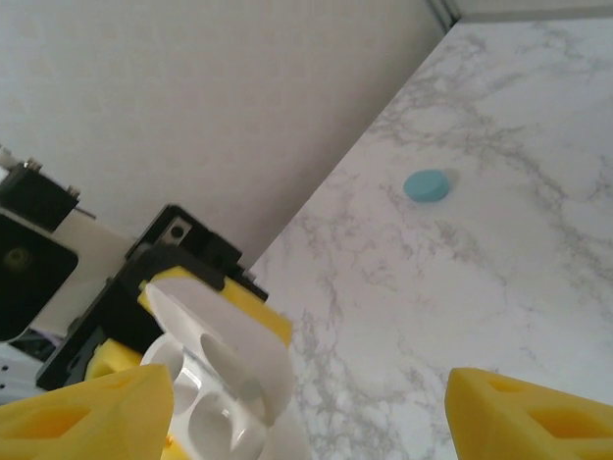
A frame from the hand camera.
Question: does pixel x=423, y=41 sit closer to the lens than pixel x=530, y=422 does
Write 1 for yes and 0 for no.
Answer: 0

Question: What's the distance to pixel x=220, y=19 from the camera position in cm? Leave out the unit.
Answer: 61.2

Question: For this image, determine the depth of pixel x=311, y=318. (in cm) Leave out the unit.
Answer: 57.1

